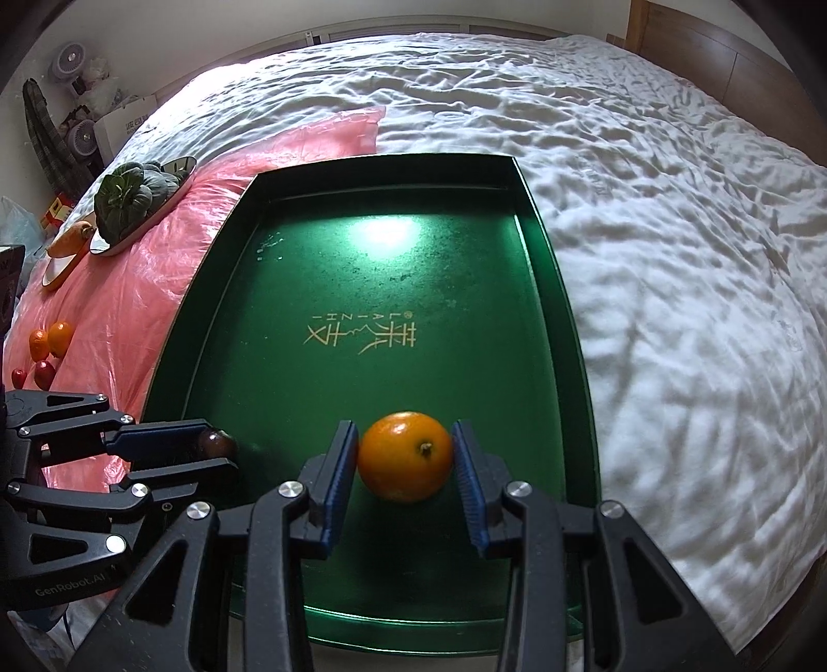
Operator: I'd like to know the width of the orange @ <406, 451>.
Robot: Roughly 35 mm.
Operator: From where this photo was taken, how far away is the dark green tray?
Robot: It's 191 mm away.
